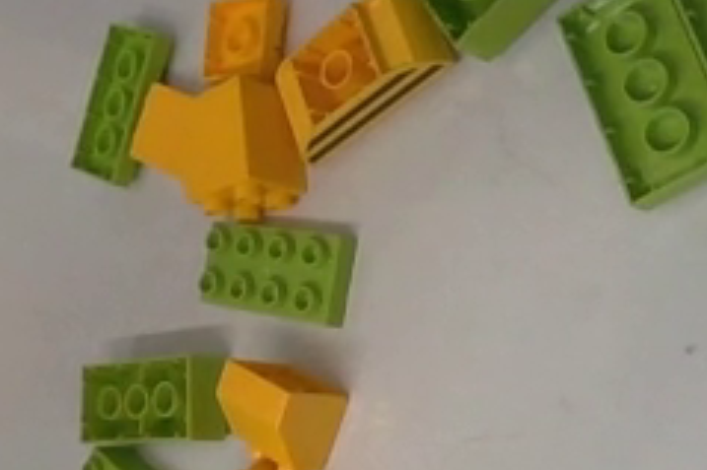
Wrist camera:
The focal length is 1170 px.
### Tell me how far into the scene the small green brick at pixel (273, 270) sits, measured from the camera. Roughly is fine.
42 cm.

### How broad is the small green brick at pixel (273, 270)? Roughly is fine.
3 cm.

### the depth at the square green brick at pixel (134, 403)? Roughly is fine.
45 cm.

